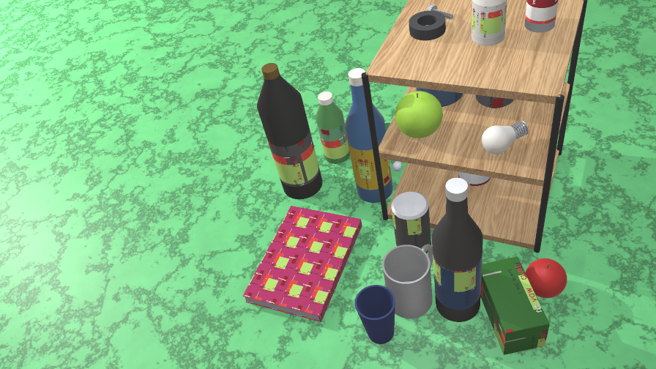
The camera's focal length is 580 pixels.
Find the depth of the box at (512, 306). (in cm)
The scene depth at the box at (512, 306) is 91.8cm.

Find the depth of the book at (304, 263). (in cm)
The range from the camera to the book at (304, 263) is 110.5cm.

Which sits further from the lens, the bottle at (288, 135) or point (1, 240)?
Comparing the bottle at (288, 135) and point (1, 240), the more distant object is point (1, 240).

